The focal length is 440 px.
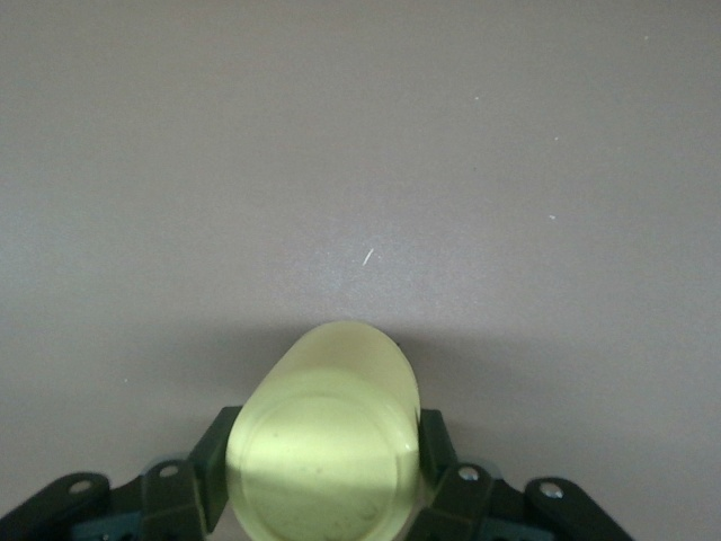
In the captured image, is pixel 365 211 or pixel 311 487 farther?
pixel 365 211

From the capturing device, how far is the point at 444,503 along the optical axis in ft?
0.329

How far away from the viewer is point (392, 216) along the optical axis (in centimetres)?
21.4

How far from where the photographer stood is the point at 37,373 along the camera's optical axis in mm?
213

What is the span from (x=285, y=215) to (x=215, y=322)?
0.063 m

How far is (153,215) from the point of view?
21.9 cm

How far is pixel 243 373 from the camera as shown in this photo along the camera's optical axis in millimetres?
209

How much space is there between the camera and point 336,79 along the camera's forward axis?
0.223 meters

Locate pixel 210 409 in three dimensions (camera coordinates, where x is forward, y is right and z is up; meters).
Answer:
(0.208, -0.073, -0.066)

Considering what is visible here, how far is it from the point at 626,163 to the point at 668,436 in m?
0.130

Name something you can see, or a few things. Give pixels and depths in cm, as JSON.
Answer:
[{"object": "cup", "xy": [327, 440], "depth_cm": 12.6}]

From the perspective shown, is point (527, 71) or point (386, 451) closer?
point (386, 451)

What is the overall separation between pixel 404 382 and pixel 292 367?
0.050m

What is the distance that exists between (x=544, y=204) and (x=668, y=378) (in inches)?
3.89

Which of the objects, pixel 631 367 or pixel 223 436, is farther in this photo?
pixel 631 367

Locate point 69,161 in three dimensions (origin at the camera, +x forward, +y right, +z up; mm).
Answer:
(224, -153, 57)

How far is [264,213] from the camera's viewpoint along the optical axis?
21.7 cm

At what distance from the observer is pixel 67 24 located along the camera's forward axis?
232mm
